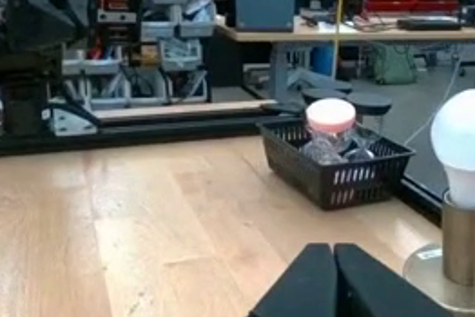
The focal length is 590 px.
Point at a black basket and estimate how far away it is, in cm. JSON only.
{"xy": [348, 183], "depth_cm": 57.9}
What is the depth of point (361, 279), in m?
0.09
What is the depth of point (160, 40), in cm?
236.6
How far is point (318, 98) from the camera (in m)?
0.61
